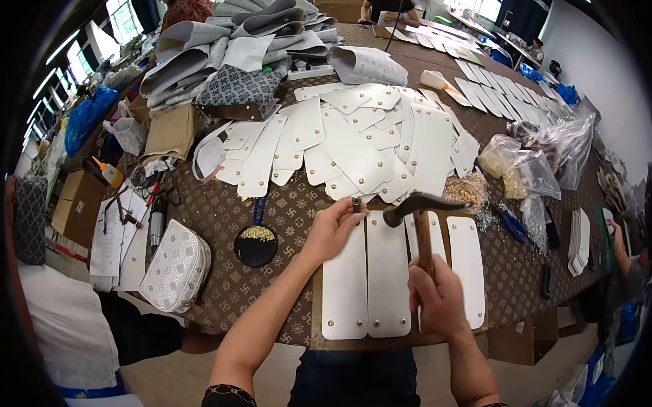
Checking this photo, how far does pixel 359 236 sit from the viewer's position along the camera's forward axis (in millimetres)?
448

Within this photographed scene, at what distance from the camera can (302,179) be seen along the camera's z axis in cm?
53.3

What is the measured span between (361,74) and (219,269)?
72.7cm

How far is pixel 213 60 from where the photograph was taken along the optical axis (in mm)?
612

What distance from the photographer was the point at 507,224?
1.444 ft

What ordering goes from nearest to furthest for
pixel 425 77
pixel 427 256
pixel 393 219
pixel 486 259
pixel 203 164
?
1. pixel 427 256
2. pixel 393 219
3. pixel 486 259
4. pixel 203 164
5. pixel 425 77

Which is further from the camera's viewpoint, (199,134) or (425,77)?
(425,77)

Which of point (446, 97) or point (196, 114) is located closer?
point (196, 114)

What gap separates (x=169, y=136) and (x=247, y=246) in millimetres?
468

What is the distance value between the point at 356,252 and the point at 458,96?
80.6 centimetres

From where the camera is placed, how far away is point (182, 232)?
0.387m

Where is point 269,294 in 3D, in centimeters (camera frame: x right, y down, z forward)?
(-9.9, 15.7, 33.9)

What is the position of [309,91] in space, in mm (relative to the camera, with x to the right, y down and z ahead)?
(-62, -403, 699)

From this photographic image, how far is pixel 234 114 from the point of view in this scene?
2.042 feet

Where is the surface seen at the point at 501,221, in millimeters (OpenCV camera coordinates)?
(486, 47, 450)

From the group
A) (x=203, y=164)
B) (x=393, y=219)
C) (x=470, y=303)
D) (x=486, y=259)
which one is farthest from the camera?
(x=203, y=164)

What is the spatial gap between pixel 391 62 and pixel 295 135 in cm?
51.2

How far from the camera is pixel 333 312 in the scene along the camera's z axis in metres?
0.372

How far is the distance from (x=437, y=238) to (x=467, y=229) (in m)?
0.088

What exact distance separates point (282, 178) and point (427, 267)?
0.394 meters

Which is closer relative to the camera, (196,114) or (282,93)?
(196,114)

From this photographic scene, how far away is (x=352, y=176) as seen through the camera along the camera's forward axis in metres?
0.464

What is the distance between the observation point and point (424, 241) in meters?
0.268
